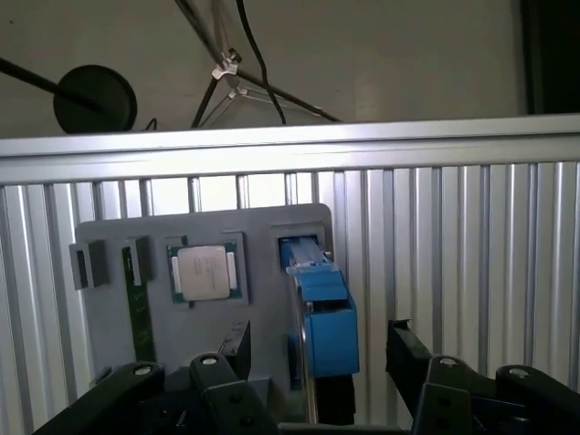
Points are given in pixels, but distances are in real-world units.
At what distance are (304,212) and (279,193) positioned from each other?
2.6cm

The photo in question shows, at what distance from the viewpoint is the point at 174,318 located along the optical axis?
29.2cm

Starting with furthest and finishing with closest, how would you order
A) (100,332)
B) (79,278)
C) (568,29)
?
(568,29), (100,332), (79,278)

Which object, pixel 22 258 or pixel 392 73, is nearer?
pixel 22 258

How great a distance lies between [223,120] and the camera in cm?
107.6

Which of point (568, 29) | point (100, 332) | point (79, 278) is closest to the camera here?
point (79, 278)

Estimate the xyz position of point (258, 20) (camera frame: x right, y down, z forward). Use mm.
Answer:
(-96, -594, 1091)

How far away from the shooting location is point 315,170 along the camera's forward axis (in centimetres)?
29.4

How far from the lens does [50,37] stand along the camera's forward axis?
3.604ft

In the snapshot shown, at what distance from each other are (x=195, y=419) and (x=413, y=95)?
117.2 centimetres

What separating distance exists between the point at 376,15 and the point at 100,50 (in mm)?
851

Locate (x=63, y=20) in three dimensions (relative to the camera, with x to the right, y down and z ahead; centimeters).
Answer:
(-68.7, -59.8, 109.3)

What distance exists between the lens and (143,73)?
110.6cm

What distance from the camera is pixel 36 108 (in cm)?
112.4

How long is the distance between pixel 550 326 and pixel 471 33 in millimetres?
1089

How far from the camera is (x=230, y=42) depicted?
109.6 cm

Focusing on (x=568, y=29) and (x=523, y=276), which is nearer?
(x=523, y=276)

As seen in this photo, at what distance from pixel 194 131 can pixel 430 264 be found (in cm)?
22.2

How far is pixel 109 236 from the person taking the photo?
0.284m

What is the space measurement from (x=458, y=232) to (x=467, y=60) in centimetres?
103.1

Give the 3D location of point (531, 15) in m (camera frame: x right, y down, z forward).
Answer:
(0.703, -0.592, 1.054)

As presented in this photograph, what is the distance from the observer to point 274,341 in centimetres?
29.6

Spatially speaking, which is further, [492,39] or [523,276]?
[492,39]
